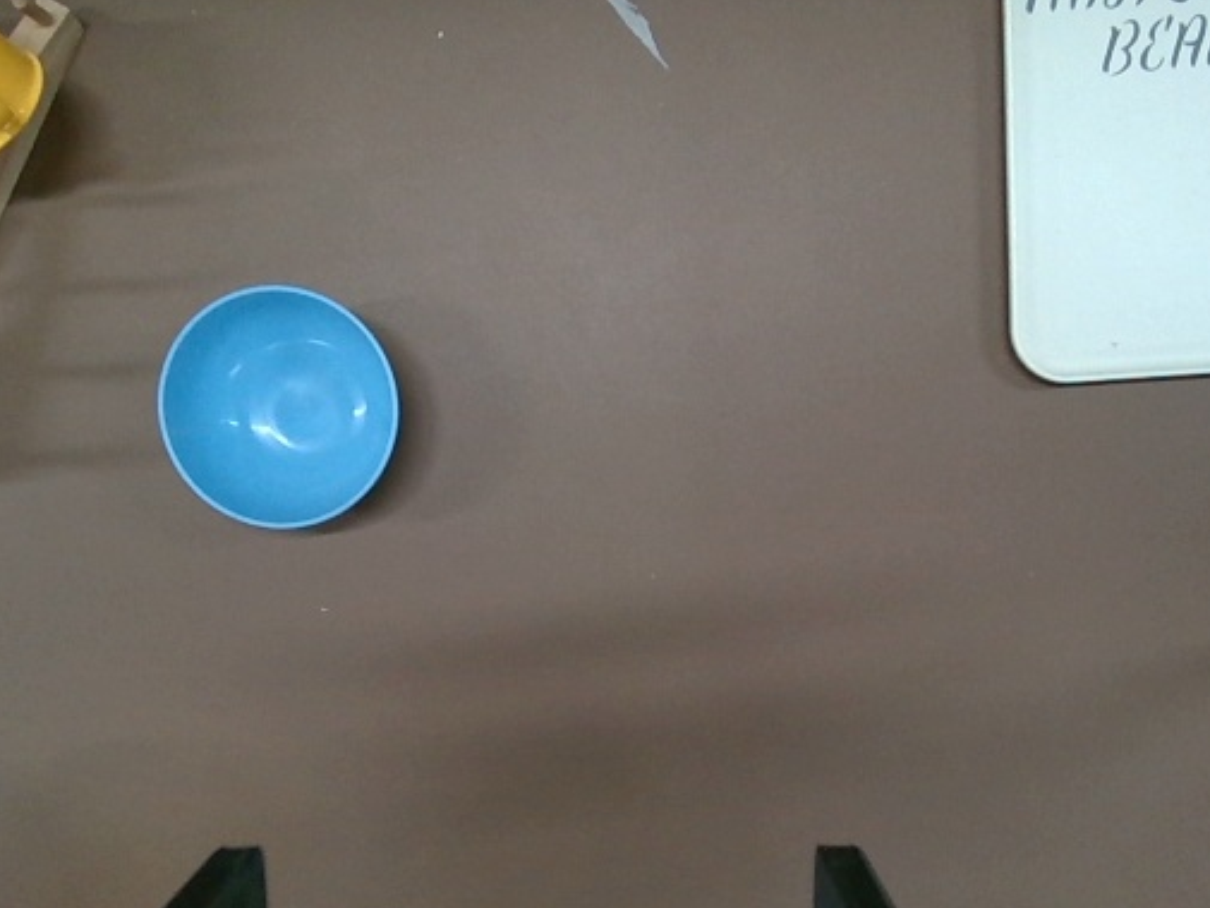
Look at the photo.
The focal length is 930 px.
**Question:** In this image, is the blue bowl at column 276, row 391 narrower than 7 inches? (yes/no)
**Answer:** Yes

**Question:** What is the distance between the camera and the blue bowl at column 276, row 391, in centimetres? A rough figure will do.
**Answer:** Roughly 55 centimetres

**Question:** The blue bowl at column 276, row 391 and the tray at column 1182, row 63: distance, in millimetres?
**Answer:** Roughly 566 millimetres

